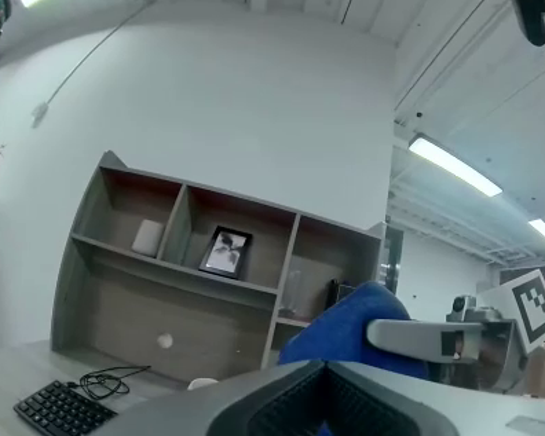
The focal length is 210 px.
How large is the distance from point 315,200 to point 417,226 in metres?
3.45

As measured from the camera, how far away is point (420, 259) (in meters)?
3.24

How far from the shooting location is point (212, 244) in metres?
0.62

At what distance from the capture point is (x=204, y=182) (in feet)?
2.43

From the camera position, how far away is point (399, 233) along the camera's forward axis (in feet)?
10.93

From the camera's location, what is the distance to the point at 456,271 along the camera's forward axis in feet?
10.41

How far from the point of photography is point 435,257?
3263mm

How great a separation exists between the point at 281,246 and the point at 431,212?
345.5cm

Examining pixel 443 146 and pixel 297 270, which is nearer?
pixel 297 270

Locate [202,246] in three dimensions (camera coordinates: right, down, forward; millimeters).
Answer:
(-217, 85, 646)

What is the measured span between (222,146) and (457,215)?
3.66 meters

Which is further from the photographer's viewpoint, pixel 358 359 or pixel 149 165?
pixel 149 165

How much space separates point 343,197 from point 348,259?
23.6cm

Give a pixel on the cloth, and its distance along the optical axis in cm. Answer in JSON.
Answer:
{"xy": [344, 323], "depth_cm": 15.0}

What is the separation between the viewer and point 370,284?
0.607 ft

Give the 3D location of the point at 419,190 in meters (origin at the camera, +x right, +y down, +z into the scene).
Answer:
(2.108, -0.497, 2.592)

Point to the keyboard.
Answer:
[66,411]

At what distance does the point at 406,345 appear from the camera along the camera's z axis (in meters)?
0.12

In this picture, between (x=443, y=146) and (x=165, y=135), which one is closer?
(x=165, y=135)
